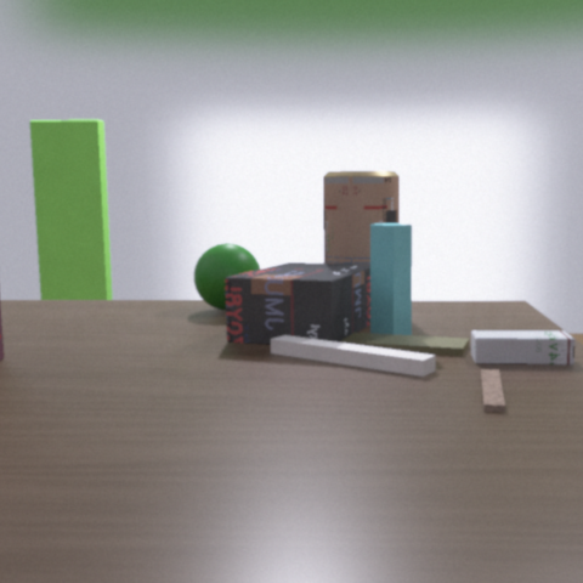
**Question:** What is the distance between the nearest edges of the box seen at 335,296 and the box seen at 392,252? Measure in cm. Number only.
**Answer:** 1

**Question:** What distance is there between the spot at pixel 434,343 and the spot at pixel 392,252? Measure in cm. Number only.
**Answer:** 7

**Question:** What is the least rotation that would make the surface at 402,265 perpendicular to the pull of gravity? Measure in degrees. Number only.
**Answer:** 90

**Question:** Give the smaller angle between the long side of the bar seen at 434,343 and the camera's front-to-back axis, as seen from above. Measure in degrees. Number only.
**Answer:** 69

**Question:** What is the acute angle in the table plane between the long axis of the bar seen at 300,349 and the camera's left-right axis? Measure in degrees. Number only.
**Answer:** 38

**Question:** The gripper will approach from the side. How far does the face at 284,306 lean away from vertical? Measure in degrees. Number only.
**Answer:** 0

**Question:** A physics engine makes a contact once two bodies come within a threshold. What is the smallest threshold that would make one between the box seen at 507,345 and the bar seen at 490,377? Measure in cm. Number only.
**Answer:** 3

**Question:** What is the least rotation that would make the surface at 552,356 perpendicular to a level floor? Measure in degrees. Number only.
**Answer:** 0

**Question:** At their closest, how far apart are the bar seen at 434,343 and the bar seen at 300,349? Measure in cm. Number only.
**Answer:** 2

